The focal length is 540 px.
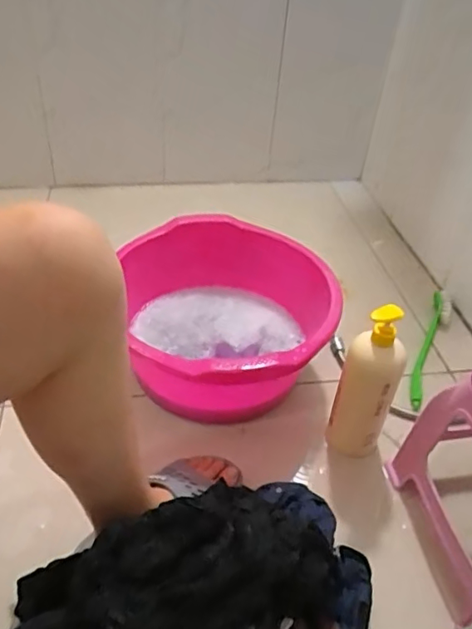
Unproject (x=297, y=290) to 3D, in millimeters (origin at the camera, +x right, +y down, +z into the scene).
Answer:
(114, -45, 1015)

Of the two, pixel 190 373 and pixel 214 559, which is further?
pixel 190 373

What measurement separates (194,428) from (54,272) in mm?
544

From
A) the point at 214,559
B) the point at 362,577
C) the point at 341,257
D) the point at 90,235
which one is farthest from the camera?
the point at 341,257

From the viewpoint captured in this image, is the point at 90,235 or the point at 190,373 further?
the point at 190,373

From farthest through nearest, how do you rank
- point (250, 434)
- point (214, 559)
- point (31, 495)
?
1. point (250, 434)
2. point (31, 495)
3. point (214, 559)

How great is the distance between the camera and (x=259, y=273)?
1044 mm

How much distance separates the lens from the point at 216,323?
1028mm

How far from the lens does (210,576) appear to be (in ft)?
1.64

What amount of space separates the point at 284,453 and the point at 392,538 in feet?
0.67

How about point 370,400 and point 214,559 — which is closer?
point 214,559

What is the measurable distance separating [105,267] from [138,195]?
1.27m

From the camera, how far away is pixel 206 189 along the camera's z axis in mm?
1555

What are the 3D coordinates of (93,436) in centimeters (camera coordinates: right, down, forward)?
(-14.0, 12.0, 53.0)

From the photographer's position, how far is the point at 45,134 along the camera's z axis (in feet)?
5.28

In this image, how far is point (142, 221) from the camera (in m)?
1.71

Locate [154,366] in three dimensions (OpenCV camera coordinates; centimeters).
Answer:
(-11.7, 7.5, 77.1)

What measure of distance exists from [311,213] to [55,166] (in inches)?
33.11

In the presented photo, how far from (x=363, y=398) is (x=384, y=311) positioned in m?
0.15

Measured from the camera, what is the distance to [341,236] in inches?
56.55

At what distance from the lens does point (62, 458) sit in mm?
534

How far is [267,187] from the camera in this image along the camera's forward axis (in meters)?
1.53

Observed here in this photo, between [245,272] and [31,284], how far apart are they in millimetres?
685
